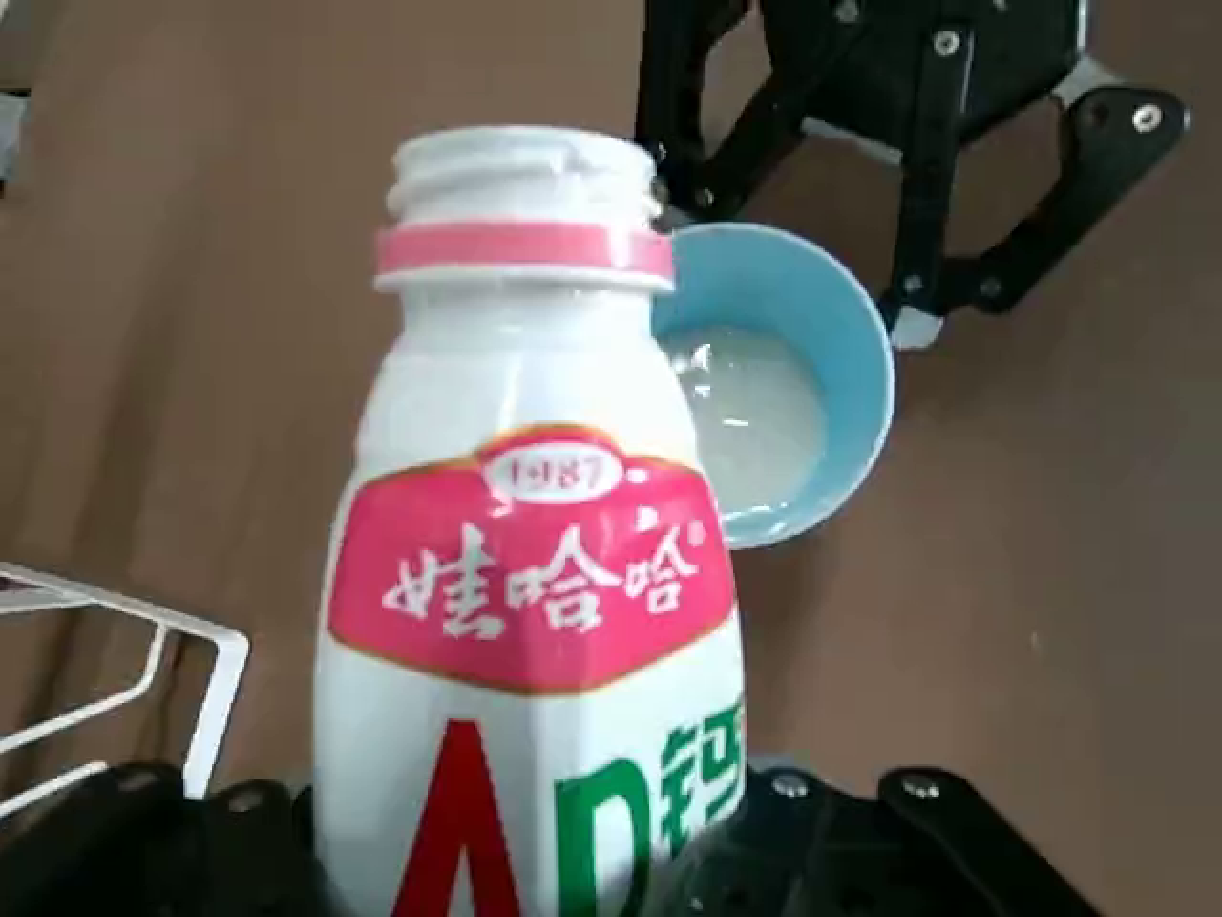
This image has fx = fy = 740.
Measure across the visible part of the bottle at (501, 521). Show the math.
True size ≈ 4.9 cm
Edge pixels: (335, 521), (718, 521)
Size in the image = 718 − 335 = 383 px
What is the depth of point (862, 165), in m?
0.256
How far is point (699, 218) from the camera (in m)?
0.217
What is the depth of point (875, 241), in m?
0.253
